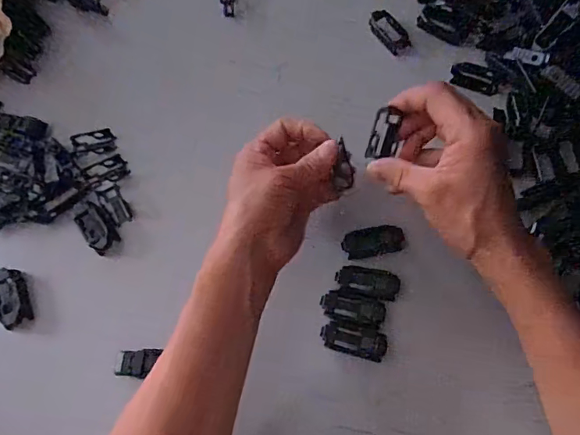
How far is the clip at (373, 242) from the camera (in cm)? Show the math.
Opposite edges: (341, 247), (405, 236)
Physical span ≈ 5.3 cm
Span in the image = sqrt((405 - 341)^2 + (247 - 236)^2) = 65 px
Focal length ≈ 460 px
Depth = focal length * physical span / span in the image = 460 * 5.3 / 65 = 37.5 cm
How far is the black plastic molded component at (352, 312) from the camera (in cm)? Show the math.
Opposite edges: (319, 302), (385, 316)
Physical span ≈ 5.3 cm
Span in the image = sqrt((385 - 319)^2 + (316 - 302)^2) = 67 px
Depth = focal length * physical span / span in the image = 460 * 5.3 / 67 = 36.4 cm
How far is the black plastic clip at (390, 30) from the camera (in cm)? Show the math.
Opposite edges: (371, 12), (406, 50)
Physical span ≈ 5.1 cm
Span in the image = sqrt((406 - 371)^2 + (50 - 12)^2) = 52 px
Depth = focal length * physical span / span in the image = 460 * 5.1 / 52 = 45.1 cm
